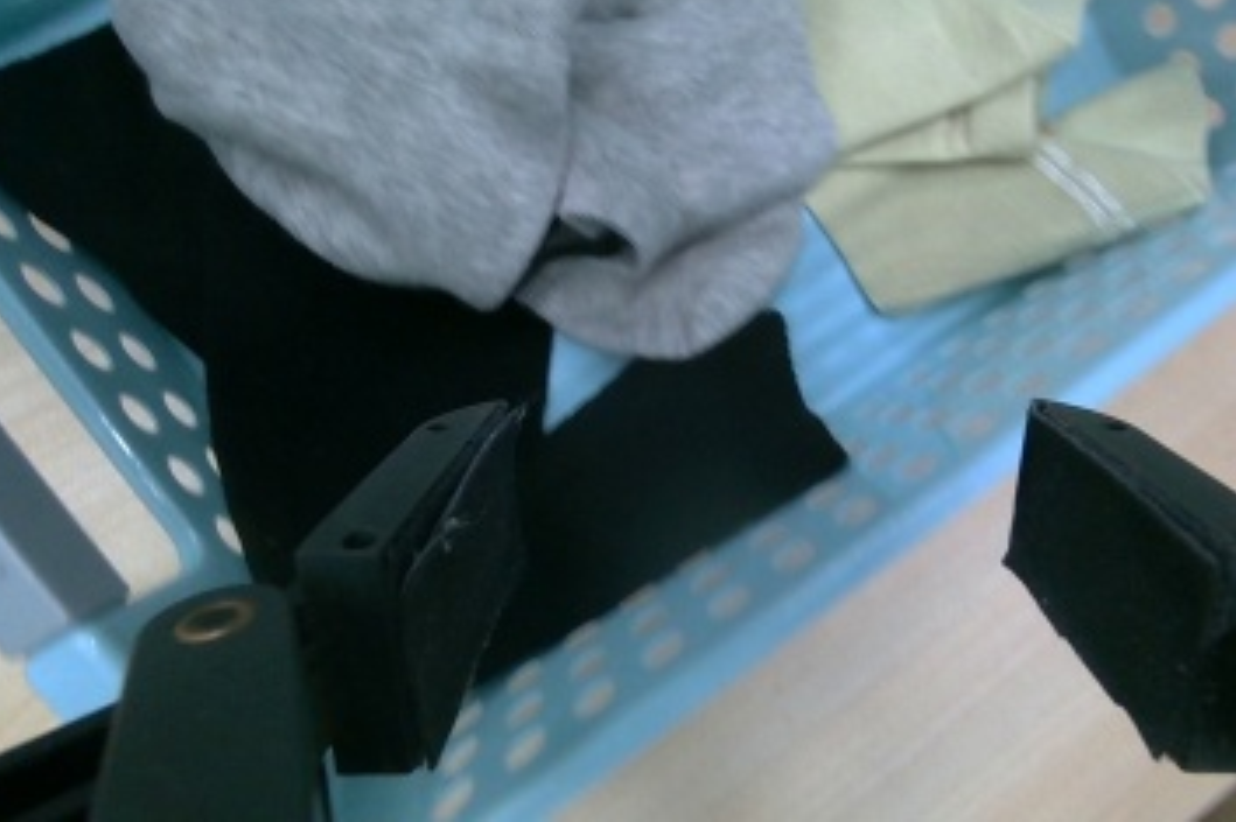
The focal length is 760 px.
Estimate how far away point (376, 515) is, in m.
0.071
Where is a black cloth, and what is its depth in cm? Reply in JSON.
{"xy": [341, 358], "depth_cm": 18.1}
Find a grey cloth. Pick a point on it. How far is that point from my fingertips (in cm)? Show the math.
Where the fingertips would meet: pixel (758, 452), depth ≈ 11.4 cm
Grey cloth: pixel (428, 113), depth ≈ 14.4 cm
Ahead = object depth − fingertip depth = 14.4 − 11.4 = 3.0 cm
Right of the fingertips ≈ -6.0 cm
Down from the fingertips ≈ -6.3 cm
Straight-line distance = √(ahead² + right² + down²) = √(3.0² + (-6.0)² + (-6.3)²) = 9.2 cm
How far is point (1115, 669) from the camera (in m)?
0.081
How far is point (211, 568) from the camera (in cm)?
14.1
